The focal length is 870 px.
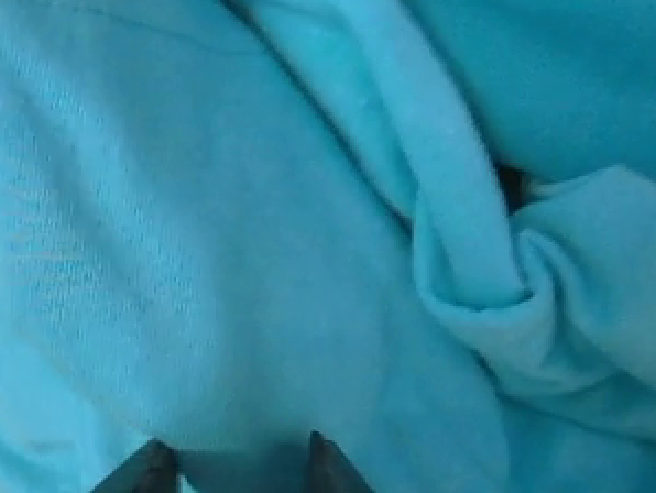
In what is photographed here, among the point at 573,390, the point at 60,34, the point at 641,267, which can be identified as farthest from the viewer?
the point at 573,390

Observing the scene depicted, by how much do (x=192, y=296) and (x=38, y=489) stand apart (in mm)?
66

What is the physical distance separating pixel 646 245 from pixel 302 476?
2.72 inches

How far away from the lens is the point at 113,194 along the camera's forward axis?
12.2cm

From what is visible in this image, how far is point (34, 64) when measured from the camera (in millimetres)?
115

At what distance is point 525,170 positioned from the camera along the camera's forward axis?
0.163 meters

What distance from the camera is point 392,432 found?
158mm

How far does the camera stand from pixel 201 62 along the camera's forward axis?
0.462 feet

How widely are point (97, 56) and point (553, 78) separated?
0.255 ft

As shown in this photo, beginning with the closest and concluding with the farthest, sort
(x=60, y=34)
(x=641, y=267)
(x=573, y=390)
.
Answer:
(x=60, y=34)
(x=641, y=267)
(x=573, y=390)

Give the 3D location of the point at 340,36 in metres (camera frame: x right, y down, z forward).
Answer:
(0.002, -0.036, 0.156)

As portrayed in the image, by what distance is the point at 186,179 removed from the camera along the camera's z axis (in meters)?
0.129

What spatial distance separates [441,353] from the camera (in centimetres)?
16.4

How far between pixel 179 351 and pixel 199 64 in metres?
0.046

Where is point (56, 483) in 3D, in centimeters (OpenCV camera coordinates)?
(-5.4, 4.6, 16.3)

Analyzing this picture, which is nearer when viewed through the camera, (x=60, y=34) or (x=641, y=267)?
(x=60, y=34)

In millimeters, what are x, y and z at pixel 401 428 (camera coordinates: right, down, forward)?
(14, 34, 159)

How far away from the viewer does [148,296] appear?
0.126 meters

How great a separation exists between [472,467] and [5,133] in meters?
0.103

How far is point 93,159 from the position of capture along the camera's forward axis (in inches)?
4.73

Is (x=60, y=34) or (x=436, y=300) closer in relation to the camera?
(x=60, y=34)

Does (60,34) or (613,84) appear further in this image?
(613,84)

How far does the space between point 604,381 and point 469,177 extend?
0.051m
